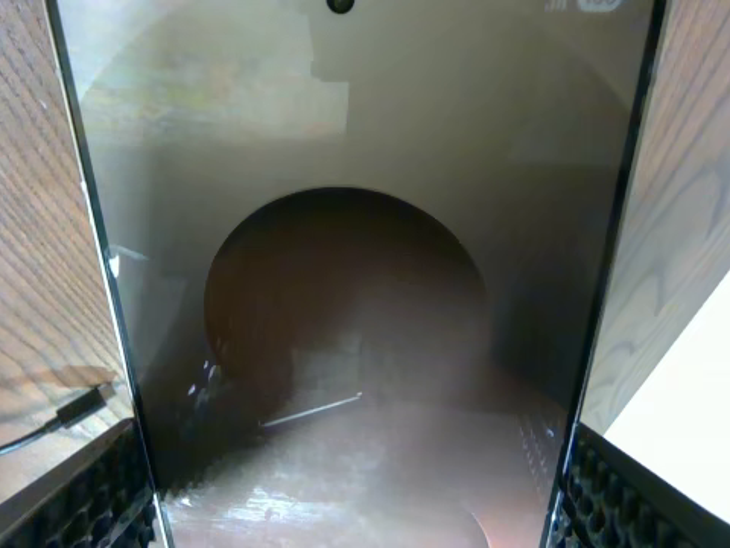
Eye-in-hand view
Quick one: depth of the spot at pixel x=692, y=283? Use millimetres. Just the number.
452
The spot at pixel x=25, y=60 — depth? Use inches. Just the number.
5.8
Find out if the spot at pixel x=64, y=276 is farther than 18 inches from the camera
No
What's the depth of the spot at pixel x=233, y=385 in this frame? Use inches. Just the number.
3.2
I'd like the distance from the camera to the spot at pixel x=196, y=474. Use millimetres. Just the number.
86
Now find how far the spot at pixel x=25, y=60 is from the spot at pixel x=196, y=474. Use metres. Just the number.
0.139
